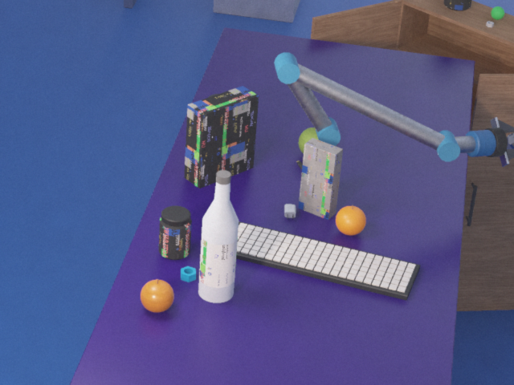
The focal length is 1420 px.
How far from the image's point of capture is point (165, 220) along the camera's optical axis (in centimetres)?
311.3

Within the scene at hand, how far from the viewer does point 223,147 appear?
134.34 inches

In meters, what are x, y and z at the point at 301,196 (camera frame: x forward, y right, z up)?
(3.358, 0.105, -0.010)

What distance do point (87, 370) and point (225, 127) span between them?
2.638 feet

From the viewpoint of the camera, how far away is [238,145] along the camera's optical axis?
3.445 metres

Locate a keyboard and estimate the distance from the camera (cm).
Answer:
(326, 261), 317.6 cm

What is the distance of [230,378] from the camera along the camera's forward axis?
9.287 ft

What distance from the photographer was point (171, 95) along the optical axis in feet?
17.714

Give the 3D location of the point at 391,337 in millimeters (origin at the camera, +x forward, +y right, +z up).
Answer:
(2979, 282, -304)

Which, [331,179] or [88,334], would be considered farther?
[88,334]

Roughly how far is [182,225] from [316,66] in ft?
3.431

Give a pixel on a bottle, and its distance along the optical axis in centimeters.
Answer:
[218,245], 295.9 centimeters

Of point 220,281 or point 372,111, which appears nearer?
point 220,281

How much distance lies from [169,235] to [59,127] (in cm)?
210.6

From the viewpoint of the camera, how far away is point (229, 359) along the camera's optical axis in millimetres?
2879

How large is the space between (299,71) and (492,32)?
1099 mm

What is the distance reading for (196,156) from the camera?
3.390 metres

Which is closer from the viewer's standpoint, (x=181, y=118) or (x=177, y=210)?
(x=177, y=210)

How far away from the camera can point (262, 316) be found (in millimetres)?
3010
